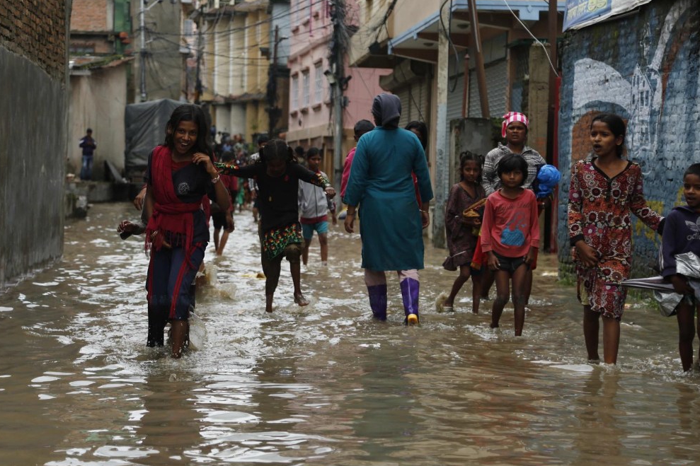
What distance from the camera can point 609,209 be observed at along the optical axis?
6692mm

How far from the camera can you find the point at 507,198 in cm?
847

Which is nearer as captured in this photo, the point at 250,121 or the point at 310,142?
the point at 310,142

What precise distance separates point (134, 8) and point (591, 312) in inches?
1744

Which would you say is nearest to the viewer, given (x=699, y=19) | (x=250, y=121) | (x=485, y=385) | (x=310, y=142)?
(x=485, y=385)

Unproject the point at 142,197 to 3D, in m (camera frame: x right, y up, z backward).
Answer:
(-1.40, 0.24, -7.14)

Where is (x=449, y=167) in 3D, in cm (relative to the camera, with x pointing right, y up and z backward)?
(167, 111, -1775)

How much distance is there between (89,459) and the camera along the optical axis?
434 centimetres

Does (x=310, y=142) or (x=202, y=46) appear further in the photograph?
(x=202, y=46)

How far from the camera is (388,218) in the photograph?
8779 mm

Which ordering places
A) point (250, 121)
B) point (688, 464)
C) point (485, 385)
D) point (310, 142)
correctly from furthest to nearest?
point (250, 121)
point (310, 142)
point (485, 385)
point (688, 464)

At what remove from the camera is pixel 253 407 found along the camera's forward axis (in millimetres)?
5417

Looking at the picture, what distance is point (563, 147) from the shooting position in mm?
13711

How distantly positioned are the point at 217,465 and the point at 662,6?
817 centimetres

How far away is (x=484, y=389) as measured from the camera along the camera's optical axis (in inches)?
239

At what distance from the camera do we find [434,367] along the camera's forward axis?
22.2 feet

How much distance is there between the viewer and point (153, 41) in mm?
50177

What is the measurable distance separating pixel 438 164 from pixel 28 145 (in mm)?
8003

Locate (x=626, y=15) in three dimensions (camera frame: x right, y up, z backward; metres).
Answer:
(3.02, 2.38, -11.48)

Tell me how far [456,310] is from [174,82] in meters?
43.0

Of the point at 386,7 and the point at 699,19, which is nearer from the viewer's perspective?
the point at 699,19

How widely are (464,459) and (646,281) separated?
2759 mm

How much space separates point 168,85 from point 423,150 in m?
43.6
